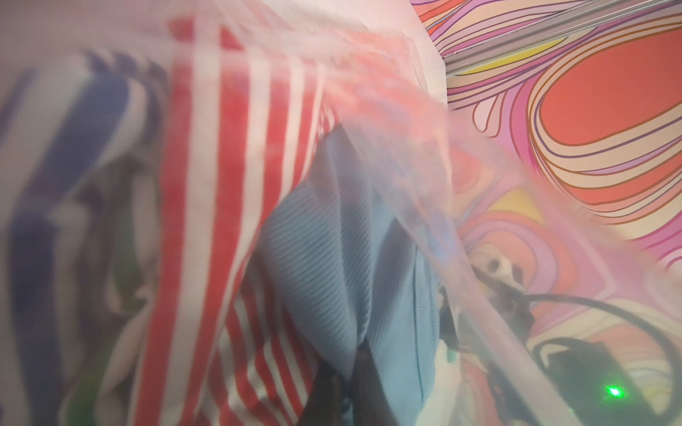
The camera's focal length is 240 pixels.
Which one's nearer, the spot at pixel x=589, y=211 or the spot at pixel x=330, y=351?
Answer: the spot at pixel x=330, y=351
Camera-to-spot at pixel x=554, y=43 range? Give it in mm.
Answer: 488 millimeters
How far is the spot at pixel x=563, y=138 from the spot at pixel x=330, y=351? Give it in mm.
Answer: 643 millimeters
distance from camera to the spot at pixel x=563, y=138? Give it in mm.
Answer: 489 millimeters
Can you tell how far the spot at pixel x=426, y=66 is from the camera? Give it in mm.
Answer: 427 millimeters
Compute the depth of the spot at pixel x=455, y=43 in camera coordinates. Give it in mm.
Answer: 528 millimeters
